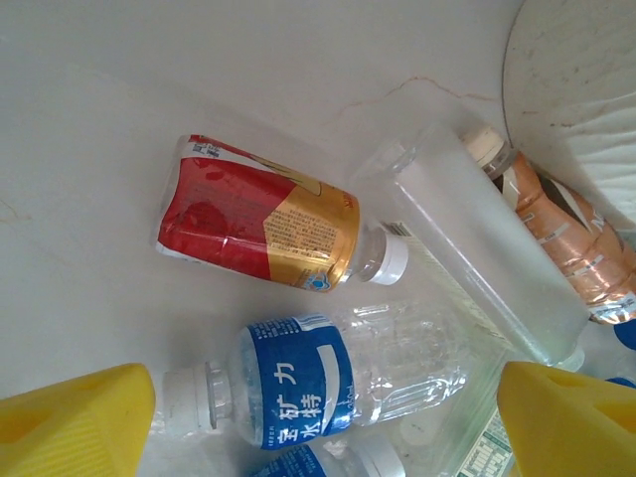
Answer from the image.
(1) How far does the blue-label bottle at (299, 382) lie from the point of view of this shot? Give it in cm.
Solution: 18.1 cm
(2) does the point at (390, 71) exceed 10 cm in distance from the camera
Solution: yes
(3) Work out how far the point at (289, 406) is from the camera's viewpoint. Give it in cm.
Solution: 17.7 cm
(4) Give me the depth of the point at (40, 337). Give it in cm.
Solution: 19.8 cm
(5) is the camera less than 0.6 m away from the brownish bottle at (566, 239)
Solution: yes
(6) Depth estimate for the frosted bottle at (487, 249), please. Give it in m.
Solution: 0.222 m
